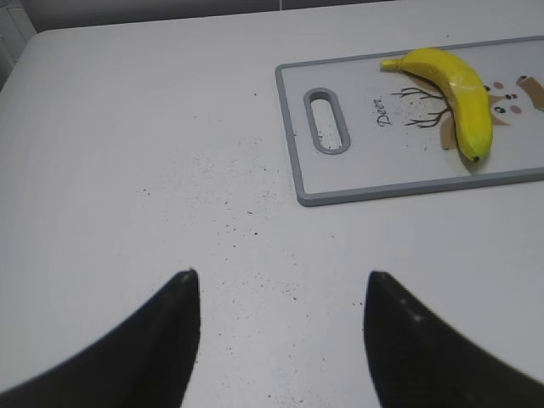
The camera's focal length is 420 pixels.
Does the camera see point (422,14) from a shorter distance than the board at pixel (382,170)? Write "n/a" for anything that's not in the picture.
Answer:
Nope.
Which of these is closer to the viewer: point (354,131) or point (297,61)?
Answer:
point (354,131)
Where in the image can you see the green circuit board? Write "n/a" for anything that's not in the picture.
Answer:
n/a
